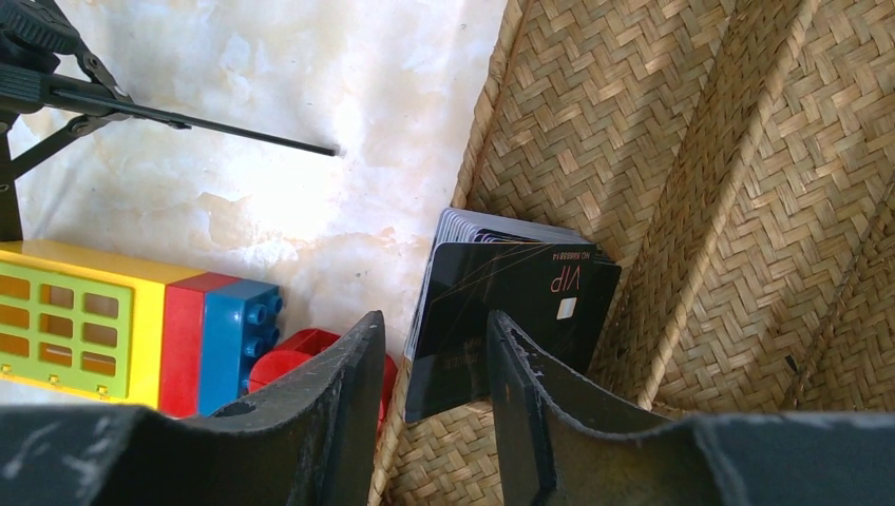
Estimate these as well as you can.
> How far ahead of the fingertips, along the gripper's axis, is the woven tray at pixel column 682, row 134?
Projected onto the approach axis, the distance from the fingertips to the woven tray at pixel column 682, row 134 comes to 8.6 cm.
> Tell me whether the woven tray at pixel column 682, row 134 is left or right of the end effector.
From the hand's current position, the woven tray at pixel column 682, row 134 is to the right.
